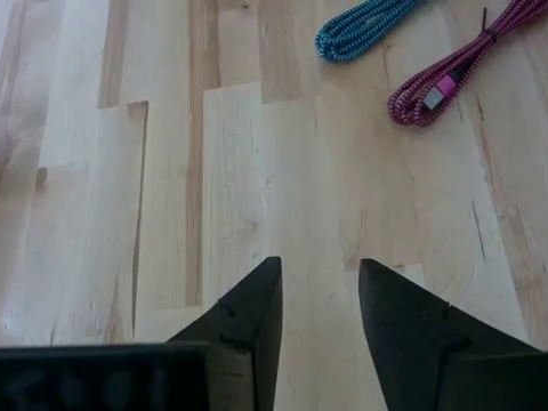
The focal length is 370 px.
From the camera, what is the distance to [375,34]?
0.26 metres

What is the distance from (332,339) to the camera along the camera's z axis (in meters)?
0.20

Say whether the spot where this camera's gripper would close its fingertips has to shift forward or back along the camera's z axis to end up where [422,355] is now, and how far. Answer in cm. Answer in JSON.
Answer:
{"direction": "back", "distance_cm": 4.4}

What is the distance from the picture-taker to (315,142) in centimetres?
24.6

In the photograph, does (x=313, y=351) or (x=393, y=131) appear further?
(x=393, y=131)

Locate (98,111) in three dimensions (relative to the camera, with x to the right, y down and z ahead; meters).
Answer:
(-0.136, -0.073, 0.292)

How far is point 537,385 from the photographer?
3.9cm

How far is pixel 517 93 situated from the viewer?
22.9 centimetres

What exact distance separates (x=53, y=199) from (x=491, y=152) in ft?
0.98

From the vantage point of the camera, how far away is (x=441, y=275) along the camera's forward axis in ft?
0.67

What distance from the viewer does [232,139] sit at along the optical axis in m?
0.26

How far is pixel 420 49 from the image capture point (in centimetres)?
25.4

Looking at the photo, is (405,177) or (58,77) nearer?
(405,177)

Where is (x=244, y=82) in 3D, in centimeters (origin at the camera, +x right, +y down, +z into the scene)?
(-2.1, -9.0, 27.4)

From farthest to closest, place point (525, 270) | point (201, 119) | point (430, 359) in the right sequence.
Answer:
1. point (201, 119)
2. point (525, 270)
3. point (430, 359)

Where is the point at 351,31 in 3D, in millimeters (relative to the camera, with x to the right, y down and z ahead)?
(54, -122, 256)

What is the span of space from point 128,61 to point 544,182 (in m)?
0.31

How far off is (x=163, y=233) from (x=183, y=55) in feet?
0.47

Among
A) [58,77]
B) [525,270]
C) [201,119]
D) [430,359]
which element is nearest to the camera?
[430,359]

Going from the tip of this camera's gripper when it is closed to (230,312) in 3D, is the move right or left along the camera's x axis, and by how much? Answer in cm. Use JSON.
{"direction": "left", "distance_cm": 2.3}

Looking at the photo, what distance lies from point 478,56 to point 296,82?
0.396 ft

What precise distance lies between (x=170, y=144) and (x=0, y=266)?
145mm

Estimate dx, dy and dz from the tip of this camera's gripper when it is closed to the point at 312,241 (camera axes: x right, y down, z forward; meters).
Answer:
(0.009, 0.002, 0.116)

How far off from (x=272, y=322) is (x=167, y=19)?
30.5 cm

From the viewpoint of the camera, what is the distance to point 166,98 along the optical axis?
28.3cm

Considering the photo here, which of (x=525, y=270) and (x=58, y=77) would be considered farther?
(x=58, y=77)

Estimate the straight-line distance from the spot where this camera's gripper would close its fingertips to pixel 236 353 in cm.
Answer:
5.6
